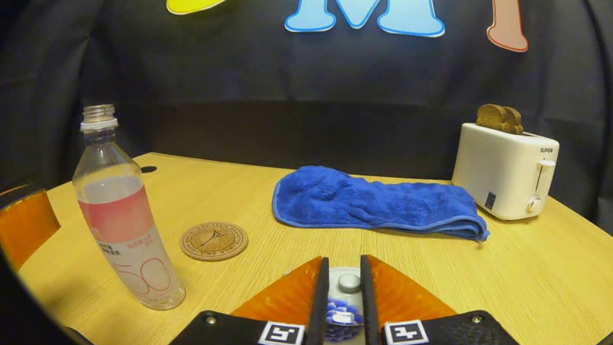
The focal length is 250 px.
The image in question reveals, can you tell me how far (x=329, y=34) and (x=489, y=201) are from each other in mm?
551

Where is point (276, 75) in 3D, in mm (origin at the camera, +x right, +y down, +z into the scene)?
(-80, -268, 562)

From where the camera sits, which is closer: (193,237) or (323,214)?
(193,237)

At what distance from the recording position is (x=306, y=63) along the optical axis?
1.775 ft

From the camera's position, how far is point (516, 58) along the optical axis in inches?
16.49

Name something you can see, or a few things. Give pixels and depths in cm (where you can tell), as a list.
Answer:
- teapot [342, 320]
- coaster [214, 241]: 30.3 cm
- white toaster [503, 171]: 32.3 cm
- blue towel [372, 205]: 39.9 cm

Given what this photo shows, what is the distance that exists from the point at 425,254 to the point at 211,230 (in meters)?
0.295

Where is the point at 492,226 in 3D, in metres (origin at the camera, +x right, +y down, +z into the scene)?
(0.310, 0.114, 0.324)

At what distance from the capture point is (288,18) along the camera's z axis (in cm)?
50.5

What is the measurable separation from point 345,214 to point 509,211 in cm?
29.7

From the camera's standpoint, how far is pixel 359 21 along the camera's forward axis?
48.0 centimetres

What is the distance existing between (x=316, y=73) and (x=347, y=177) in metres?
0.290

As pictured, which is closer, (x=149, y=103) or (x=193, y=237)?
(x=193, y=237)

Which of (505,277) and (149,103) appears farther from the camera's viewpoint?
(149,103)

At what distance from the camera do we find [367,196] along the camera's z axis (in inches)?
16.68

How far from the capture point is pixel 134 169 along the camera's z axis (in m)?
0.153

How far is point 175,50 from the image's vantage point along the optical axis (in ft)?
1.829

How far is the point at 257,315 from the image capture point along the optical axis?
8.6 centimetres
